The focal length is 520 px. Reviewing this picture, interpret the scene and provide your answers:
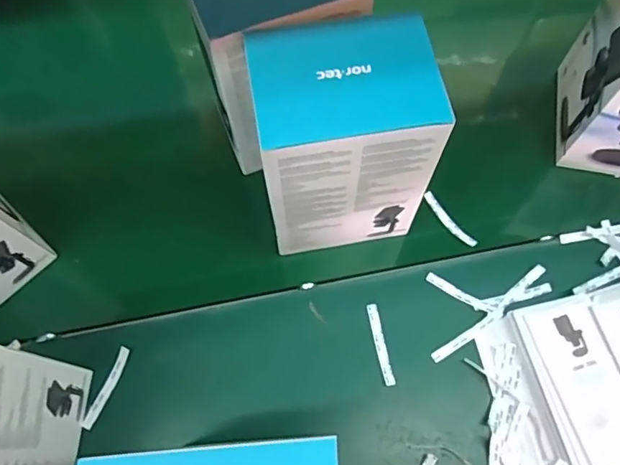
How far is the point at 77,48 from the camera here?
2.969 feet

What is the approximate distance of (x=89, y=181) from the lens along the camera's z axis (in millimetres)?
601

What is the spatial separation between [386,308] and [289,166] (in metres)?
0.226

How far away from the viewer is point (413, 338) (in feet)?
1.812

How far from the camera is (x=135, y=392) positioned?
0.548m

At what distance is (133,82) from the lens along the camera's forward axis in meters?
1.018

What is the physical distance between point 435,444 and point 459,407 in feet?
0.143

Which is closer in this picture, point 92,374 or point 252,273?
point 92,374

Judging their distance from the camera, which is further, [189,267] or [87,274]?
[189,267]

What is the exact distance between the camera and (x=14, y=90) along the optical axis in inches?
34.16

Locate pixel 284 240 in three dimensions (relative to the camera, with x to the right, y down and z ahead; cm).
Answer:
(-2.7, 0.8, 55.7)

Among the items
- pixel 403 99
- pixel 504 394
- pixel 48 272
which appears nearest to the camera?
pixel 403 99

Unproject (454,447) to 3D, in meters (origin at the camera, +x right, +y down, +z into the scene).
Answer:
(0.143, 0.213, 0.512)

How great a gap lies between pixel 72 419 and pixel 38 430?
0.235 ft

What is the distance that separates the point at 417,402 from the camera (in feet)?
1.735

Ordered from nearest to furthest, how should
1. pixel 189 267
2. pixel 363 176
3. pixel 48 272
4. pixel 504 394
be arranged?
1. pixel 363 176
2. pixel 504 394
3. pixel 48 272
4. pixel 189 267

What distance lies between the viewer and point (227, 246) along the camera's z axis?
69.4 cm

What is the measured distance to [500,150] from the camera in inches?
48.79

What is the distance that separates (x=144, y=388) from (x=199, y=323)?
0.085 meters

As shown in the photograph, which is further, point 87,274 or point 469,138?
point 469,138

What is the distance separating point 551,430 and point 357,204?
286 millimetres

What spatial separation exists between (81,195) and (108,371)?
20.0cm

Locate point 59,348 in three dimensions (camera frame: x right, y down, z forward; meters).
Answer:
(-0.266, 0.123, 0.565)
